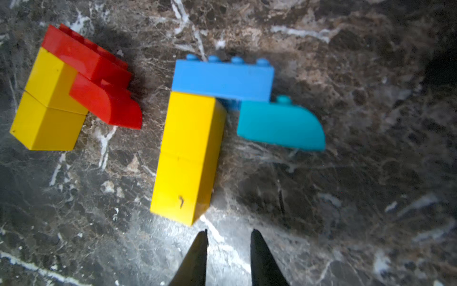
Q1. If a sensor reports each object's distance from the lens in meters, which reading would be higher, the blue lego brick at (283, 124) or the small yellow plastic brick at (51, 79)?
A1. the small yellow plastic brick

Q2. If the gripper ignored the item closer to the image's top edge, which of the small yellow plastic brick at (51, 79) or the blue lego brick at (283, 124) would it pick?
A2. the blue lego brick

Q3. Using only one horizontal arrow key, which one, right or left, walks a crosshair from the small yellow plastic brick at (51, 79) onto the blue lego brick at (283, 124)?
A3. right

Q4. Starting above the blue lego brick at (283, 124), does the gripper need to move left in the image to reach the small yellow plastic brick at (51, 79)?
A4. yes

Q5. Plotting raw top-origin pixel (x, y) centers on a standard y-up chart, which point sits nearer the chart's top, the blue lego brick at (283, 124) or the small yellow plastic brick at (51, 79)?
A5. the blue lego brick

